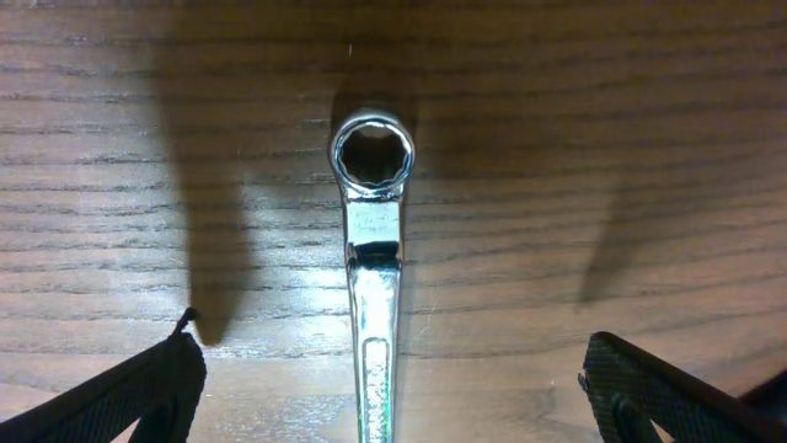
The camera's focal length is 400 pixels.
To aim directly at the wrench at (371,247), the end effector must shift, in its own camera frame, up.
